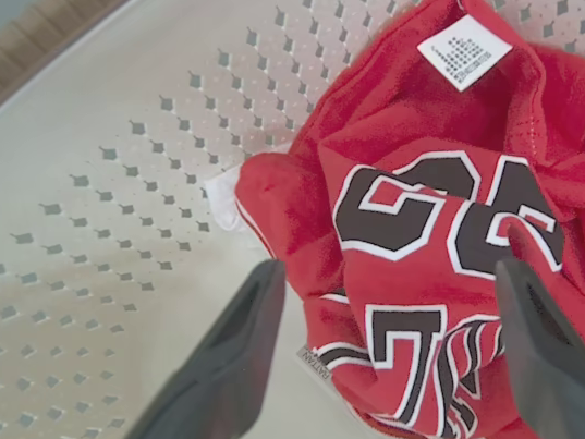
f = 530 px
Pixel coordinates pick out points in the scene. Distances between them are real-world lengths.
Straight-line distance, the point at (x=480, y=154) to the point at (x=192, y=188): 11.9 centimeters.
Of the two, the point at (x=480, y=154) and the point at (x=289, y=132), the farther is the point at (x=289, y=132).
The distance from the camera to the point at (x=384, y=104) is 23.1 centimeters.
